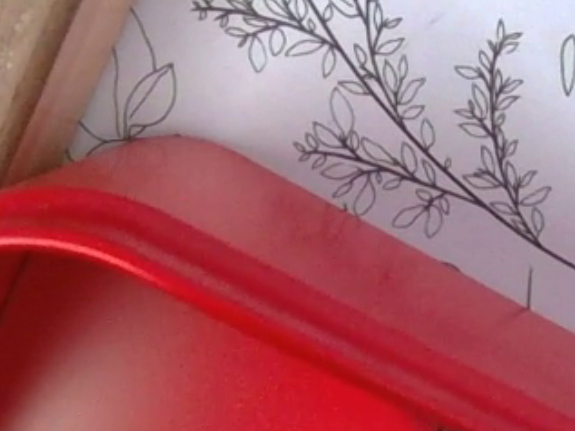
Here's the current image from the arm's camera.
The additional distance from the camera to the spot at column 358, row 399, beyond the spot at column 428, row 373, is 5.6 cm.
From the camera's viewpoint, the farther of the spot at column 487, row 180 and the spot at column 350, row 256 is the spot at column 487, row 180.
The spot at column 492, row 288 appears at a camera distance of 12.7 cm.
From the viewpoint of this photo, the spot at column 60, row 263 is 12.6 cm away.
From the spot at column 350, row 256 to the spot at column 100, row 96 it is 5.2 cm.
